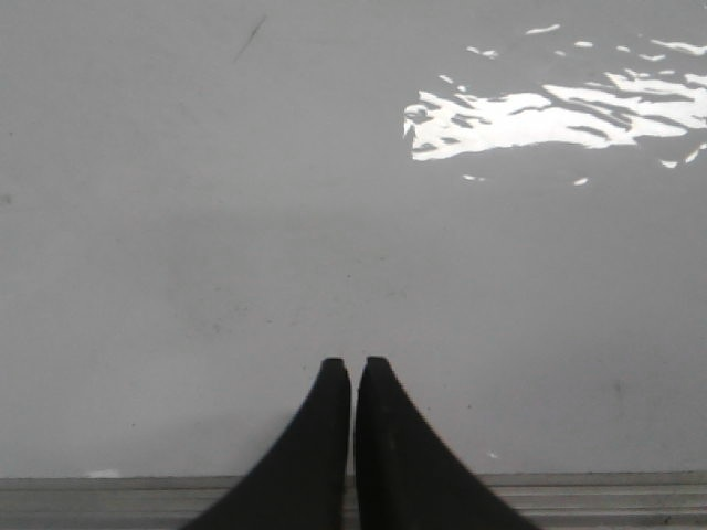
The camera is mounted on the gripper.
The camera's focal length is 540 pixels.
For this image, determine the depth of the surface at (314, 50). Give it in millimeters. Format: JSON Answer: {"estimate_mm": 177}
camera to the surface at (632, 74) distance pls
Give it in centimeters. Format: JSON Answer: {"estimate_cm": 16.6}
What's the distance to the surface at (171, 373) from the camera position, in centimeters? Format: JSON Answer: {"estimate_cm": 16.0}
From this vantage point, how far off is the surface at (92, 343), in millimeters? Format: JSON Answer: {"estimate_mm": 163}
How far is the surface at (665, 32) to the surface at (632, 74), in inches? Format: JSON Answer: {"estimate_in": 0.7}
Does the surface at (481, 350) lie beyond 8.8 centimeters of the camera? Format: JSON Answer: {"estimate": true}
